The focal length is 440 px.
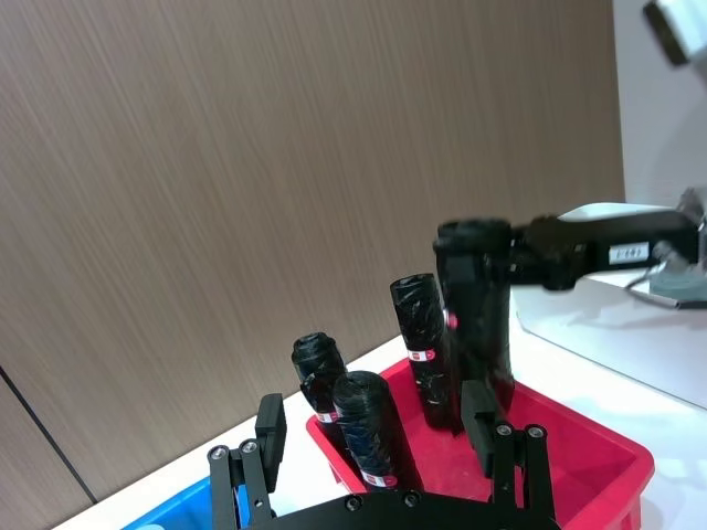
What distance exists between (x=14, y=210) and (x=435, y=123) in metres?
0.519

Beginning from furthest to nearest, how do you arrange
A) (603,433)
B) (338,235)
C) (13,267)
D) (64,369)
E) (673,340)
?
1. (338,235)
2. (64,369)
3. (13,267)
4. (673,340)
5. (603,433)

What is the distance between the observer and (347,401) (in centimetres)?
29.1

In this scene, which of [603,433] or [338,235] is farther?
[338,235]

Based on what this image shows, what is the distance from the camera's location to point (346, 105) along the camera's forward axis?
56.4cm

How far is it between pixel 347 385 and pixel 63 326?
34.8 centimetres

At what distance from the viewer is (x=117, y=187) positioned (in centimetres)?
46.7

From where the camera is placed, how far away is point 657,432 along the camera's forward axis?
384mm

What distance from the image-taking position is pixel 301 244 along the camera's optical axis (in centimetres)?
57.1

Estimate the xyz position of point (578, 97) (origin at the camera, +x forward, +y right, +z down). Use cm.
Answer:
(74.3, 38.3, -27.8)

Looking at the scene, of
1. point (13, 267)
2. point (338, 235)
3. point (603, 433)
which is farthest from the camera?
point (338, 235)

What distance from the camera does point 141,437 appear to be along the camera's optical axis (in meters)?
0.518

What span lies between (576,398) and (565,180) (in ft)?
1.471

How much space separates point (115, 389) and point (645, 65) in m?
0.928

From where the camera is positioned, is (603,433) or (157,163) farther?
(157,163)

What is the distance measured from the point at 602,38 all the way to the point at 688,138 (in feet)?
0.729

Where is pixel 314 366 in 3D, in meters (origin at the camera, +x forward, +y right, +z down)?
(0.376, -0.036, 0.092)

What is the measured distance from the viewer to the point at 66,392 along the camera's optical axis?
475 mm

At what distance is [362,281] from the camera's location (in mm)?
623

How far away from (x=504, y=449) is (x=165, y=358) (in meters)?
0.463

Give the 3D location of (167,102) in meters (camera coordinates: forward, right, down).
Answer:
(0.474, -0.206, -0.172)

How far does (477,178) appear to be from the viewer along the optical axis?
68.1 cm

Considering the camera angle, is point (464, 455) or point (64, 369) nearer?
point (464, 455)
